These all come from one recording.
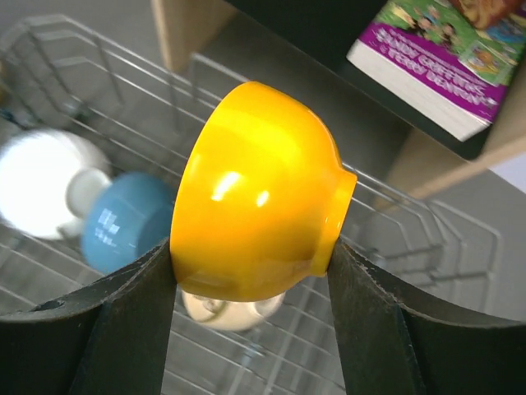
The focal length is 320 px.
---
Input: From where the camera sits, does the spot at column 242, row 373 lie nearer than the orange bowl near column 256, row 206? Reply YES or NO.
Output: NO
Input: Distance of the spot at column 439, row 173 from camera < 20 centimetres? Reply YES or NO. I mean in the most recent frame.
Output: NO
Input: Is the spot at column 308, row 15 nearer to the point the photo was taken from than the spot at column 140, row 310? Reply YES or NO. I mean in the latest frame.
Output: NO
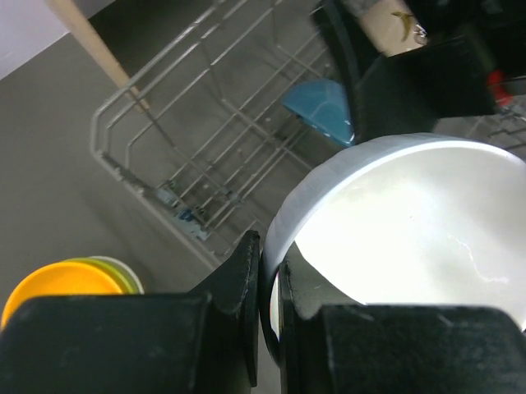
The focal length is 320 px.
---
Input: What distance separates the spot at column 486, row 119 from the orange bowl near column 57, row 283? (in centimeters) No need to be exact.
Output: 55 centimetres
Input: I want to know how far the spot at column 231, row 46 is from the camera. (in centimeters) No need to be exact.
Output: 47 centimetres
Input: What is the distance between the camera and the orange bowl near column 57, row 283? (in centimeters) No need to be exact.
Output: 31 centimetres
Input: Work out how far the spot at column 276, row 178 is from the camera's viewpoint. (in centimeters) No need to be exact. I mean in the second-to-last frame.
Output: 12 centimetres
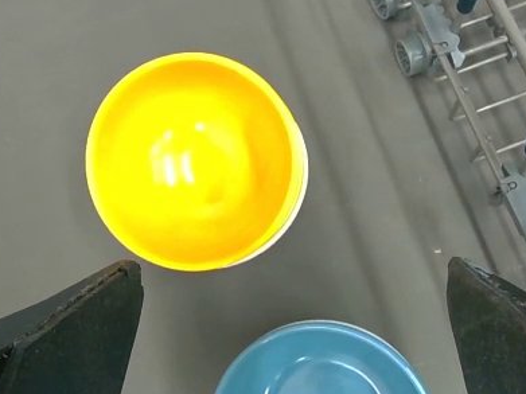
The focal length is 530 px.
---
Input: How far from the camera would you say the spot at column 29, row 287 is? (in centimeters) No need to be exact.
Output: 38 centimetres
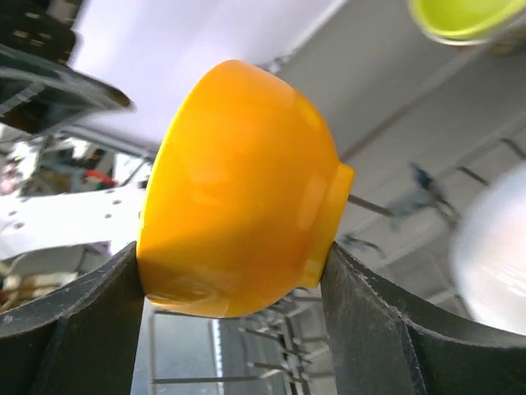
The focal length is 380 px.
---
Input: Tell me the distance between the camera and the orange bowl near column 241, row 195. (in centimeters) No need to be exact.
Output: 12 centimetres
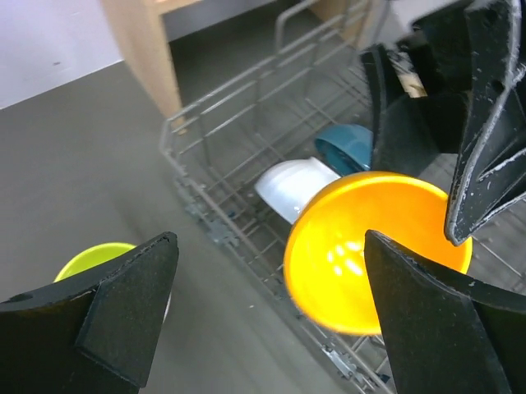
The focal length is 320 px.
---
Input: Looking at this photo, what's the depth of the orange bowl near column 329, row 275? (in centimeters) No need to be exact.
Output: 23 centimetres
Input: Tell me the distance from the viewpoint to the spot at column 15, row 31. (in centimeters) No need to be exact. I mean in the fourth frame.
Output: 17 centimetres
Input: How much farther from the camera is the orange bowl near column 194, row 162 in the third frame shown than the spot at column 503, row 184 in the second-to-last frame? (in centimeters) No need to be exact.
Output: 13 centimetres
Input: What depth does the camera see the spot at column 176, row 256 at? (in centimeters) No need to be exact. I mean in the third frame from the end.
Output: 28 centimetres
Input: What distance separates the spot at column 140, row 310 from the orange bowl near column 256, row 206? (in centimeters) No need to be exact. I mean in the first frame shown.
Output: 5 centimetres
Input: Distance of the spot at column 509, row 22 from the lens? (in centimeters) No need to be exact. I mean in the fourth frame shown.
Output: 26 centimetres
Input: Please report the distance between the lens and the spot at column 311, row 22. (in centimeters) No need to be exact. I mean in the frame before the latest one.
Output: 55 centimetres
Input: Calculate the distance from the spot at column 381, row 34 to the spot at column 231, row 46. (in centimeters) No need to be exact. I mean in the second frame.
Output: 23 centimetres
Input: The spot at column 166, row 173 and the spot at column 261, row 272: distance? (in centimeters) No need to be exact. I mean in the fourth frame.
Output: 4 centimetres
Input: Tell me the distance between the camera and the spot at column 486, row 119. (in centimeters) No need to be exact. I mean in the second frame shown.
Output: 43 centimetres
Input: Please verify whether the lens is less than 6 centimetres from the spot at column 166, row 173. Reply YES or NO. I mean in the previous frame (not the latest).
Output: NO
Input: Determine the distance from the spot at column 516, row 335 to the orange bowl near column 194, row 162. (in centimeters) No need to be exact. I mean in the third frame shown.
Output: 23 centimetres
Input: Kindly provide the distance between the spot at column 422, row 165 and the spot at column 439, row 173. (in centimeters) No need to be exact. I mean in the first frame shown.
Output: 6 centimetres
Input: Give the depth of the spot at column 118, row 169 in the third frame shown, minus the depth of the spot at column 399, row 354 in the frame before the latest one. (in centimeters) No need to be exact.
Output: 22 centimetres
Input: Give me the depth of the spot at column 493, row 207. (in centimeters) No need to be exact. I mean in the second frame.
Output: 14 centimetres
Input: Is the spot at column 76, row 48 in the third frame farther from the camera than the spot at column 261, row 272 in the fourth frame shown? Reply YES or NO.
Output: YES
